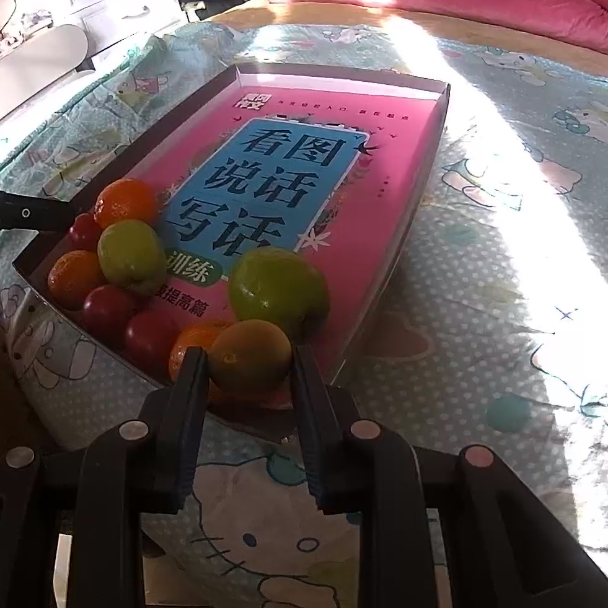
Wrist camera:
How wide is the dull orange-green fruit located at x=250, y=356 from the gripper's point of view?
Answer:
2.6 cm
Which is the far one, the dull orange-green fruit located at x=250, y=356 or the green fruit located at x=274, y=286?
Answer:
the green fruit
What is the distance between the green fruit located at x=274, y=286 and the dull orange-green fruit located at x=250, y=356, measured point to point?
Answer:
5.3 cm
